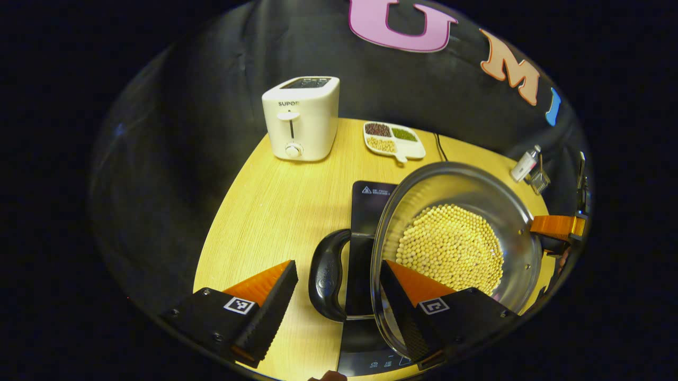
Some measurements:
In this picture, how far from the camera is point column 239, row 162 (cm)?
53.7

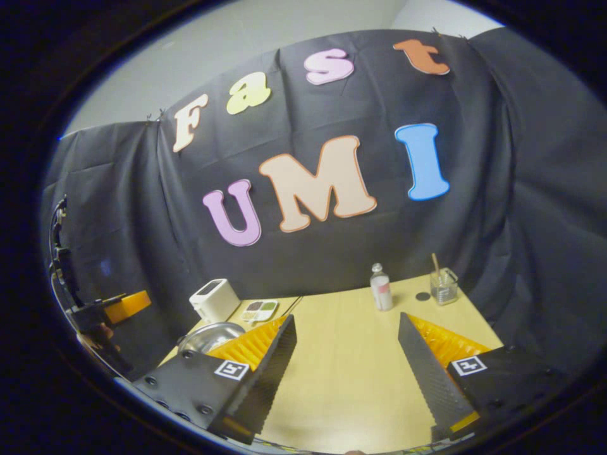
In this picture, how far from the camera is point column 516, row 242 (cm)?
51.5

